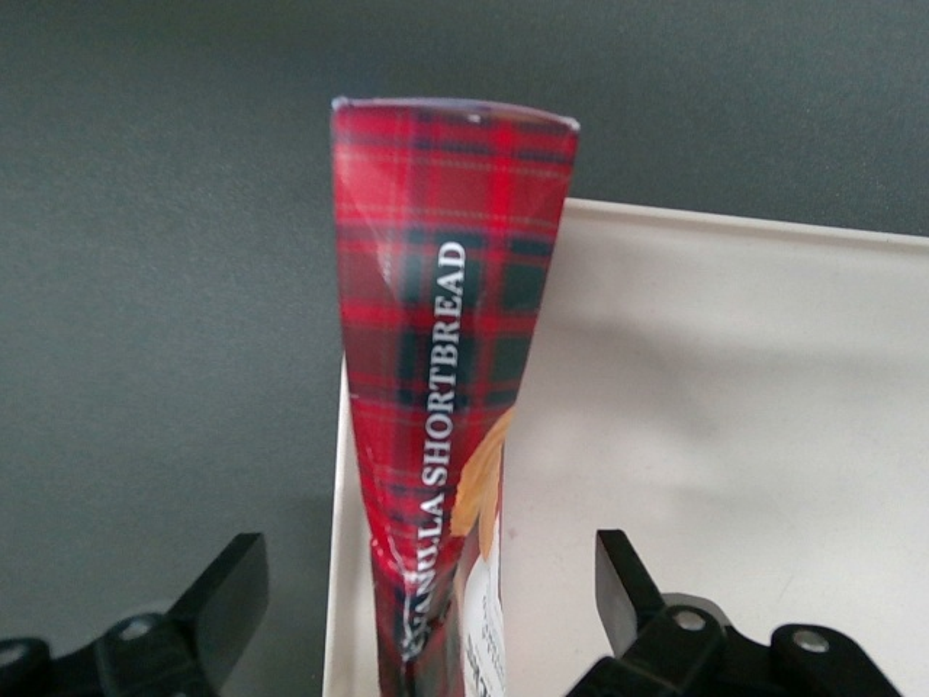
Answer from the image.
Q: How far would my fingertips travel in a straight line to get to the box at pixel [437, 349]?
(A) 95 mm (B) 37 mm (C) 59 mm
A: (A) 95 mm
